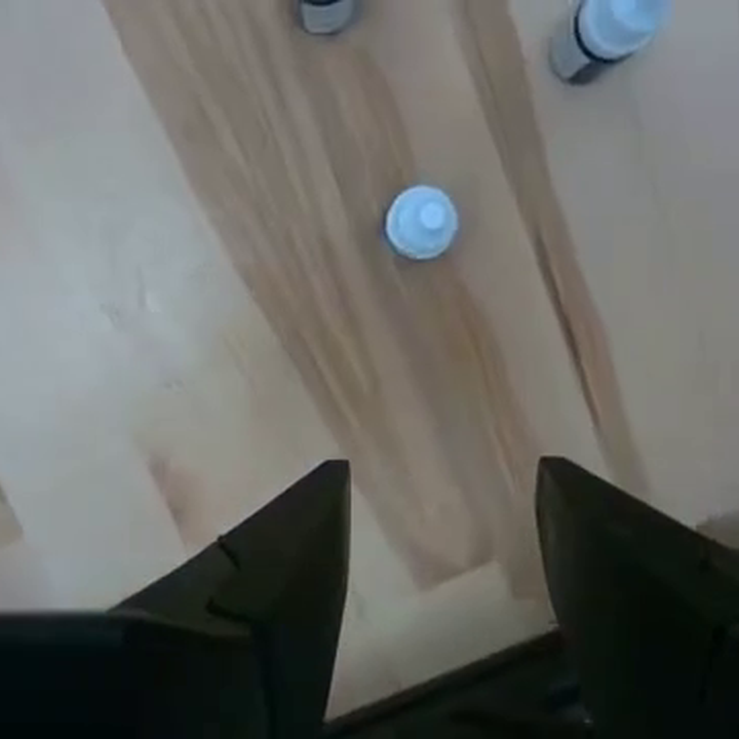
(1) With depth held fixed, what translation aligns the gripper with the small bottle at pixel (610, 29)?
Solution: right by 4.6 centimetres; up by 8.1 centimetres
(2) How far in front of the end effector tip, along its axis, is the small bottle at pixel (610, 29)?
Solution: 9.1 centimetres
